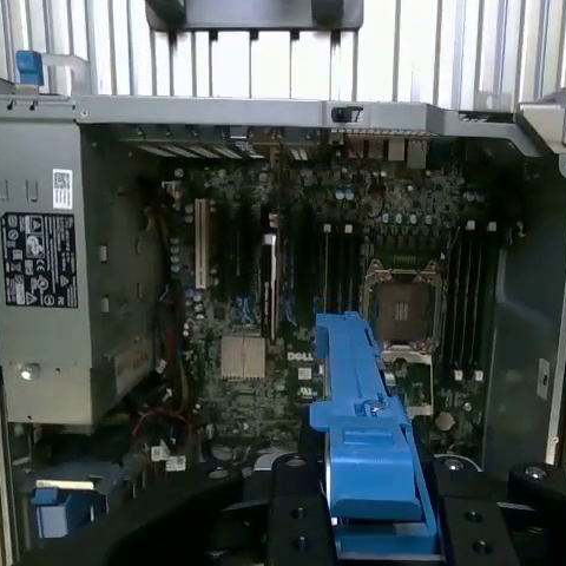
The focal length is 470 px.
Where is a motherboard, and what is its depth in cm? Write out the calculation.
Position in the image: (295, 241)
Endpoints: (169, 286), (491, 300)
Apparent span = sqrt((491 - 169)^2 + (300 - 286)^2) = 322 px
True span ≈ 32.3 cm
Distance = focal length * true span / apparent span = 470 * 32.3 / 322 = 47.1 cm
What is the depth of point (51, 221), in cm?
31.5
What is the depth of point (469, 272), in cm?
46.6
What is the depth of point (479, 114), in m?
0.312
